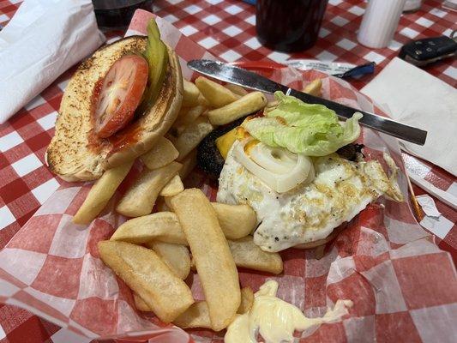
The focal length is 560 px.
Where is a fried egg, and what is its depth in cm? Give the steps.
Position in the image: (308, 200)
Edges: (219, 201), (399, 188)
Span in pixels = sqrt((399 - 219)**2 + (201 - 188)**2) = 180 px
True span ~ 12.1 cm
Distance from the camera = focal length * true span / span in pixels = 560 * 12.1 / 180 = 37.6 cm
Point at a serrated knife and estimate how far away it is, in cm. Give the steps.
Position in the image: (274, 87)
Edges: (190, 61), (425, 138)
Span in pixels = sqrt((425 - 190)**2 + (138 - 61)**2) = 247 px
True span ~ 20.3 cm
Distance from the camera = focal length * true span / span in pixels = 560 * 20.3 / 247 = 46.0 cm
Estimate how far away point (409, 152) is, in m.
0.476
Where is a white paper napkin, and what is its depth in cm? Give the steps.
Position in the image: (420, 109)
Edges: (387, 64), (456, 175)
Span in pixels = sqrt((456 - 387)**2 + (175 - 64)**2) = 131 px
True span ~ 11.8 cm
Distance from the camera = focal length * true span / span in pixels = 560 * 11.8 / 131 = 50.4 cm
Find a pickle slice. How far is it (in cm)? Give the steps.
Position in the image: (154, 65)
Edges: (149, 107), (154, 20)
Span in pixels = sqrt((154 - 149)**2 + (107 - 20)**2) = 87 px
True span ~ 6.1 cm
Distance from the camera = focal length * true span / span in pixels = 560 * 6.1 / 87 = 39.3 cm
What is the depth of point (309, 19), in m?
0.566
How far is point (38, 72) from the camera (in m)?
0.538
